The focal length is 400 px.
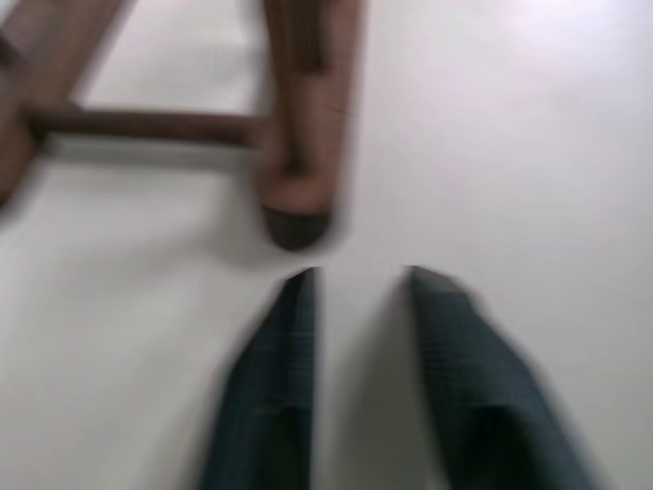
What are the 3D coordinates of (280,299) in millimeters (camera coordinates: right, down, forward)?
(-9, 11, 83)

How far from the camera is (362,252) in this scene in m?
0.106

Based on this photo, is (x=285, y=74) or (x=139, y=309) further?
(x=139, y=309)

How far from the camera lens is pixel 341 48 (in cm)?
12.9

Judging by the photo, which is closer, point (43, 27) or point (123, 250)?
point (123, 250)

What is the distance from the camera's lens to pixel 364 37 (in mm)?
145

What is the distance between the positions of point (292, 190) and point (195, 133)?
41 millimetres

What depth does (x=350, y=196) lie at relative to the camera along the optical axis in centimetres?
11.4

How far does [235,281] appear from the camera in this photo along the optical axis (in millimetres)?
102

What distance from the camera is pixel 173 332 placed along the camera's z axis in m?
0.094

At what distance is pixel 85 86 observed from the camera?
138 mm

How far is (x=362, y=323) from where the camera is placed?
97mm

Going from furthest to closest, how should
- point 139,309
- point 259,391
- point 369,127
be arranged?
point 369,127
point 139,309
point 259,391

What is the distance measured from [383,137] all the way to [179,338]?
0.081 m

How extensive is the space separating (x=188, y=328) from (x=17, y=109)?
97mm

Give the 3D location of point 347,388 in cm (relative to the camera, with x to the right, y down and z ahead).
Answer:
(0.5, 3.1, 8.9)

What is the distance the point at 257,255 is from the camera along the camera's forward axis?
0.346 ft

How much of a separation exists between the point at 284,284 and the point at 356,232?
2.8cm

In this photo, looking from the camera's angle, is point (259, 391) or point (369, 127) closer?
point (259, 391)

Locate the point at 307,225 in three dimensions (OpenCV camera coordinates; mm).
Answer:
(-5, -5, 101)

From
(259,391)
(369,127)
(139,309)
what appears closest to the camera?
(259,391)

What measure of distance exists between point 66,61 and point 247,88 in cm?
6.7
